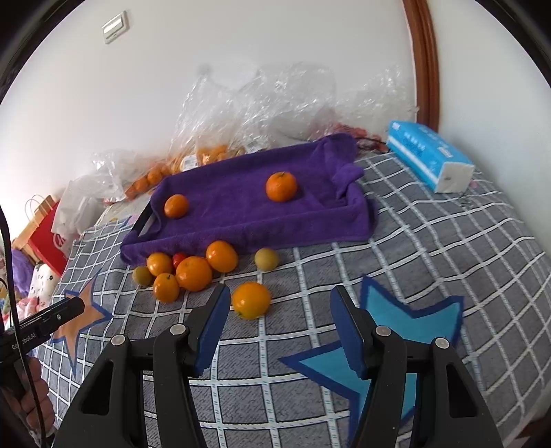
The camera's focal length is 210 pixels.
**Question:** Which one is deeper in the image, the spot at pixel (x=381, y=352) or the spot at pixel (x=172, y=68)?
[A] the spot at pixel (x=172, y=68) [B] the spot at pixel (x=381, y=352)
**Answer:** [A]

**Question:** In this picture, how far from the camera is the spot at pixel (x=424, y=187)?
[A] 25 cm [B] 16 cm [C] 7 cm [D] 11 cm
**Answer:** [A]

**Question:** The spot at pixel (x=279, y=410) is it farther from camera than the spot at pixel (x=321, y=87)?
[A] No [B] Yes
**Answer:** [A]

